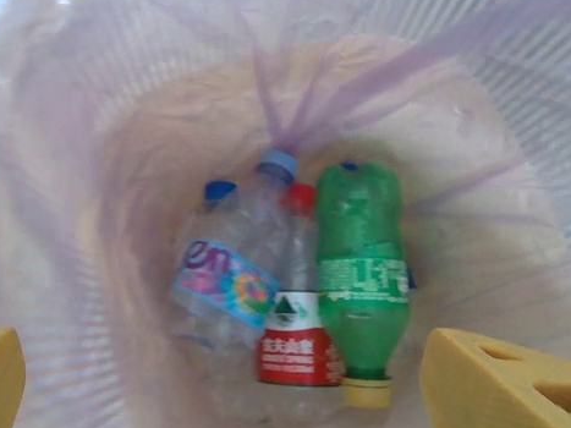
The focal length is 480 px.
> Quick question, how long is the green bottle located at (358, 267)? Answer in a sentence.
That's around 14.7 centimeters.
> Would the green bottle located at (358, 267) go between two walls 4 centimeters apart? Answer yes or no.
No
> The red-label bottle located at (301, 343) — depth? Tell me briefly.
Estimated at 34.2 centimeters.
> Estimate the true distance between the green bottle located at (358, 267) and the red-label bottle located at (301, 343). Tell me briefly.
roughly 7.4 centimeters
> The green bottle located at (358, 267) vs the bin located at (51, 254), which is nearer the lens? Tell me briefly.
the bin
